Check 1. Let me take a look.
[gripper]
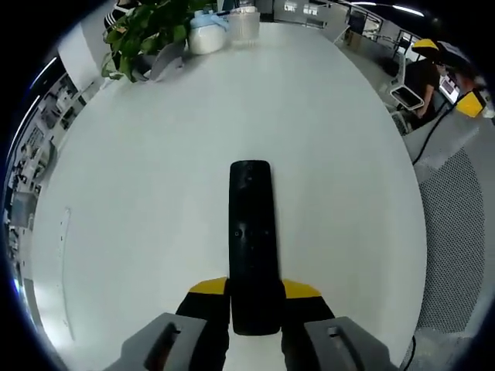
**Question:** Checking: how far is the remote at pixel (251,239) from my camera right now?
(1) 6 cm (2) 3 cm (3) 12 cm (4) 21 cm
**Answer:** (3) 12 cm

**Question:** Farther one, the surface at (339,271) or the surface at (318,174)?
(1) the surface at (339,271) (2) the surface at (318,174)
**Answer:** (2) the surface at (318,174)

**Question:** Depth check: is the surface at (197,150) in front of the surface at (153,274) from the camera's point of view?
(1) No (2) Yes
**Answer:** (1) No

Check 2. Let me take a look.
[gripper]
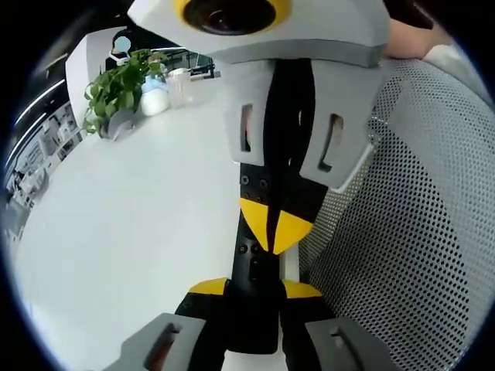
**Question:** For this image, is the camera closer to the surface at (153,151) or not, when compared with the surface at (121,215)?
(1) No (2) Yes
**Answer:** (1) No

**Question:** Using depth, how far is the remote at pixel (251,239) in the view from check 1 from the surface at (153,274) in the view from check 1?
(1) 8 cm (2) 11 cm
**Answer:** (2) 11 cm

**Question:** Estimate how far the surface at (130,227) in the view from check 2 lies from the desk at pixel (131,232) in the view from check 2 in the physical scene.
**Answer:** 1 cm

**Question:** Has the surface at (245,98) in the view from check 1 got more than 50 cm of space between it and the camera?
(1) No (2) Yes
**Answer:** (1) No

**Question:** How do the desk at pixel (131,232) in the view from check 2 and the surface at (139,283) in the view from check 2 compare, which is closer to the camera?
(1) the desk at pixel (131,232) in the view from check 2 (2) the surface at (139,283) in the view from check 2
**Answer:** (2) the surface at (139,283) in the view from check 2

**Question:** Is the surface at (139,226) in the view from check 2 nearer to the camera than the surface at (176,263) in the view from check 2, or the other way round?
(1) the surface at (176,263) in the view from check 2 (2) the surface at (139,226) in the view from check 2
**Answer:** (1) the surface at (176,263) in the view from check 2

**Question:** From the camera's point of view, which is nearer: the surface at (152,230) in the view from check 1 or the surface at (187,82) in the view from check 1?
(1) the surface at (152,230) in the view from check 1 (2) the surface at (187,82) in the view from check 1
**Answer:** (1) the surface at (152,230) in the view from check 1

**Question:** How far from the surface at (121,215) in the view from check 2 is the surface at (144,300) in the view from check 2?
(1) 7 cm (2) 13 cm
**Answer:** (2) 13 cm

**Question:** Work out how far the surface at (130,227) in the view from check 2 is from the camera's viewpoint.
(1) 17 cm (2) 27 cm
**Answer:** (1) 17 cm

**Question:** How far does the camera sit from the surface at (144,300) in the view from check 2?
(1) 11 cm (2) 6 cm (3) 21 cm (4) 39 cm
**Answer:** (1) 11 cm

